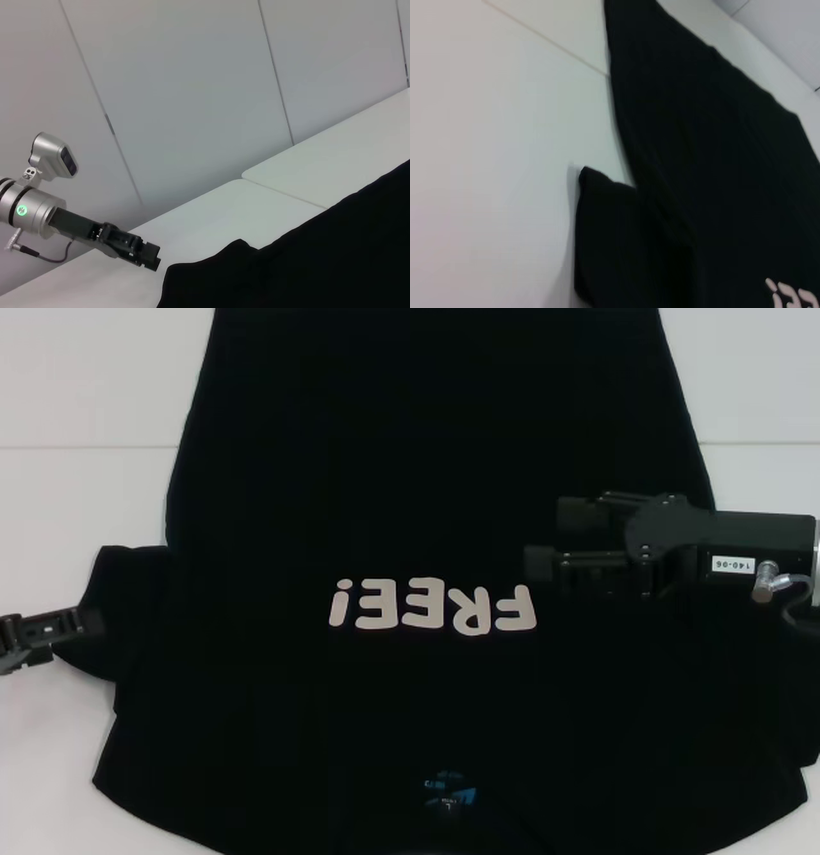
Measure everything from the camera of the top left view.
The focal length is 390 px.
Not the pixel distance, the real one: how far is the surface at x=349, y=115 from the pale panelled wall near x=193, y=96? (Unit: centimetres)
43.5
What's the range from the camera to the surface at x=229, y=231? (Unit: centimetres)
64.9
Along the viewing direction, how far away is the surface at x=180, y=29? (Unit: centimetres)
79.9
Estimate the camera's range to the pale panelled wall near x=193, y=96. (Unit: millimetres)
840
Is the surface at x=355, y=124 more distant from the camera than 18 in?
yes
